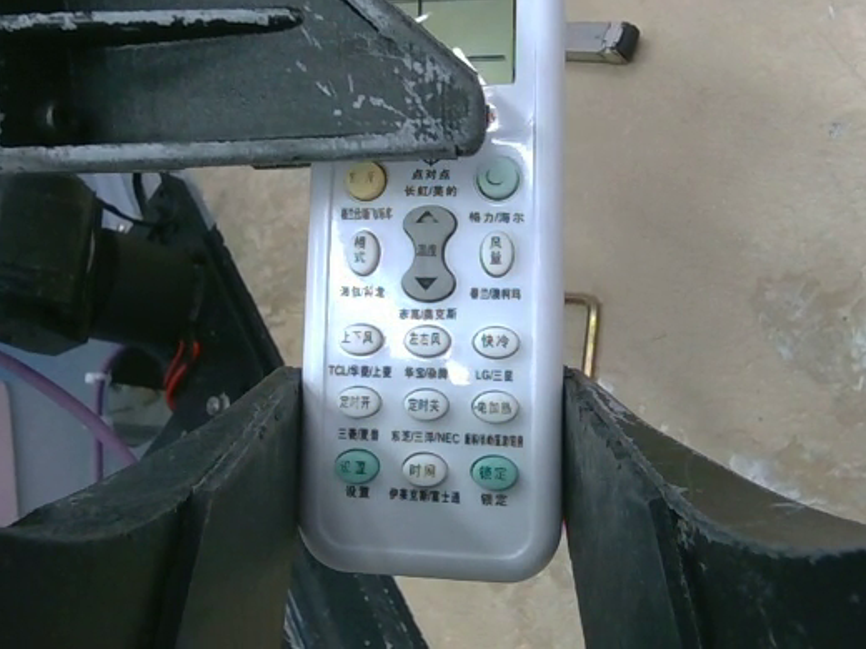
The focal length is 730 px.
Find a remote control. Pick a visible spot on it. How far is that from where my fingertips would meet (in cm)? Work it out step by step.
Where the fingertips would meet: pixel (433, 387), depth ≈ 14.8 cm
Remote control: pixel (432, 356), depth ≈ 13.0 cm
Forward = object depth − fingertip depth = 13.0 − 14.8 = -1.8 cm
Right of the fingertips ≈ 0.0 cm
Down from the fingertips ≈ -0.9 cm
Total distance = √(forward² + right² + down²) = √((-1.8)² + 0.0² + (-0.9)²) = 2.0 cm
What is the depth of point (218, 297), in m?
0.417
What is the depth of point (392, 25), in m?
0.114
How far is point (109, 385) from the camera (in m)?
0.479
